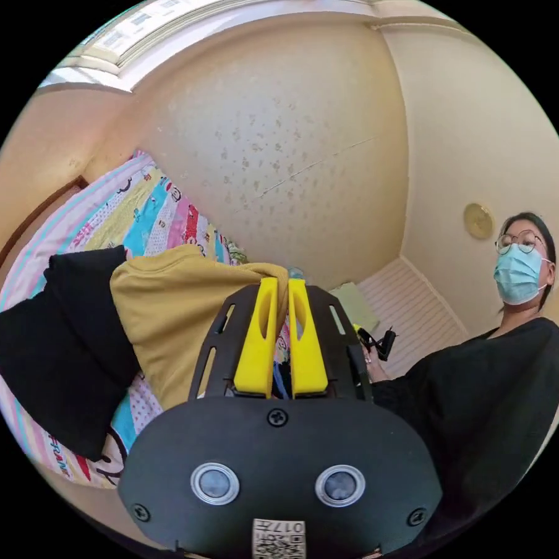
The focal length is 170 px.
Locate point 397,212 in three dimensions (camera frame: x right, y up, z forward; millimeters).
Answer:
(1710, 977, 2079)

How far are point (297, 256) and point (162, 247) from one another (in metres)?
1.589

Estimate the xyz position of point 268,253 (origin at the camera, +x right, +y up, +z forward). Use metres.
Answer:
(-0.134, 0.297, 2.030)

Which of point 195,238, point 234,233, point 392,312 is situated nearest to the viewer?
point 195,238

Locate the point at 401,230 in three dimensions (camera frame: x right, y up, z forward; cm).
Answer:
(196.2, 78.6, 234.6)

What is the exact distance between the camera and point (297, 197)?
167.2cm

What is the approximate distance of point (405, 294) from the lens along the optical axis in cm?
271.1

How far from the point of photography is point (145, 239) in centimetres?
72.8

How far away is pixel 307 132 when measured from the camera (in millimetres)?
1236

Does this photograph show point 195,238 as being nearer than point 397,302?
Yes

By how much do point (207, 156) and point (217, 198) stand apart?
1.331 feet

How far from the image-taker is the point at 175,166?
3.826 feet

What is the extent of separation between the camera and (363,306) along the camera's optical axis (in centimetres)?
274.2

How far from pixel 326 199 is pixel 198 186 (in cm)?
129.7

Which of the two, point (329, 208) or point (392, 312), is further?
point (392, 312)

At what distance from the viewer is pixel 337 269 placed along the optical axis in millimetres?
2502

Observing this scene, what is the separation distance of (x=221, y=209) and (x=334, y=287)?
2.051 meters

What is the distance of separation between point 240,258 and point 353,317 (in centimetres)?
197.4

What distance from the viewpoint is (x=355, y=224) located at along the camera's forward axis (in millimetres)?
2057

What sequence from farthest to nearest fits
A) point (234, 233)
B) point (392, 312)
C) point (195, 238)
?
point (392, 312)
point (234, 233)
point (195, 238)

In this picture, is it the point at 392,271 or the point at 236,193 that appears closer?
the point at 236,193

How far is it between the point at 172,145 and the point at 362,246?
254.1 cm

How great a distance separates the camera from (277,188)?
1566 mm
